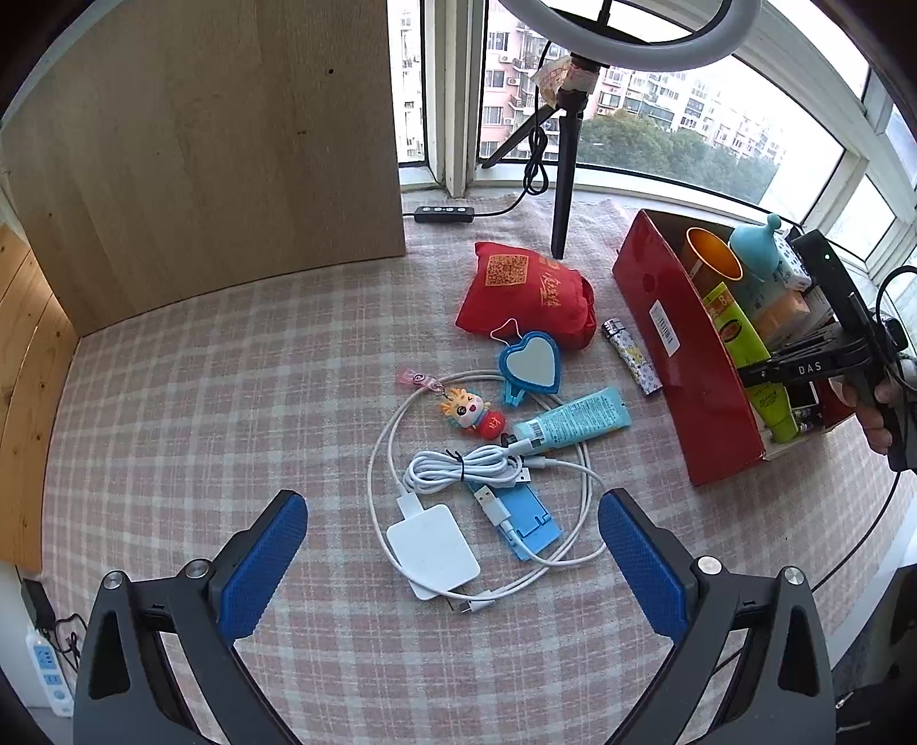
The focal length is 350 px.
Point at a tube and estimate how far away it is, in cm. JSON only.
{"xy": [600, 412], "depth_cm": 26.7}
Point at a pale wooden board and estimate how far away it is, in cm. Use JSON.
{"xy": [195, 148], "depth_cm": 20.6}
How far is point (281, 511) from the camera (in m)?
0.091
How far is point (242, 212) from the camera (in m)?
0.275
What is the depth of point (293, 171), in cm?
25.8
